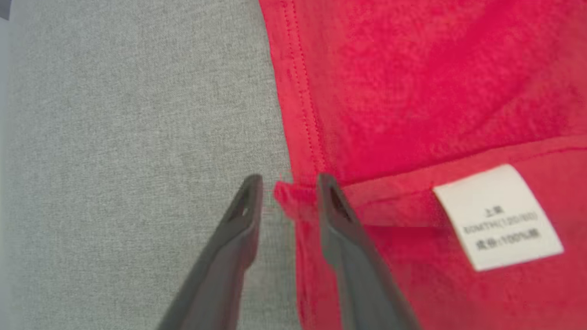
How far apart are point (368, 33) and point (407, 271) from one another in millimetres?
114

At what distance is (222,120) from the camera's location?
0.509 feet

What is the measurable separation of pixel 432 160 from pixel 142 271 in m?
0.172

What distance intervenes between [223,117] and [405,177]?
0.318 feet

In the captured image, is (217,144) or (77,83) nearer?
(217,144)

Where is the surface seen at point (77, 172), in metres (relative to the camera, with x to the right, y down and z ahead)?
(-0.145, 0.005, 0.182)

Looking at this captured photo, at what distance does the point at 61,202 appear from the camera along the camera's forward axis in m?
0.185

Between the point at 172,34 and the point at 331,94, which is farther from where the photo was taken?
the point at 172,34

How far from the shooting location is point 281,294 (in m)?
0.145

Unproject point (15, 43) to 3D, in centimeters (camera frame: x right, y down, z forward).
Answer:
(-23.7, -10.5, 22.1)

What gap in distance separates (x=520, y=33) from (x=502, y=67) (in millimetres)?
17

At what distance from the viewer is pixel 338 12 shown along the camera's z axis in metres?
0.142

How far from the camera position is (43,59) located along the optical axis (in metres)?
0.201

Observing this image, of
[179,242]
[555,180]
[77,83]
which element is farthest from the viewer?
[77,83]

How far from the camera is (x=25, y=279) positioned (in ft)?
0.643

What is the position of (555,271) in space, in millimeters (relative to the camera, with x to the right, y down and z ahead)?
(110, 45, 118)

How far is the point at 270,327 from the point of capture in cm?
14.6

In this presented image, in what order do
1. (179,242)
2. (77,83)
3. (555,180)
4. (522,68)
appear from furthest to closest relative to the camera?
(77,83)
(179,242)
(522,68)
(555,180)

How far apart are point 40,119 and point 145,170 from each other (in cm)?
11.1

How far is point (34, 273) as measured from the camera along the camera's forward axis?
0.192 m

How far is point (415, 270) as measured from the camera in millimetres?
131

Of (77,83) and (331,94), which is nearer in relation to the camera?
(331,94)

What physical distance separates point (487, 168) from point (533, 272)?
0.054 meters
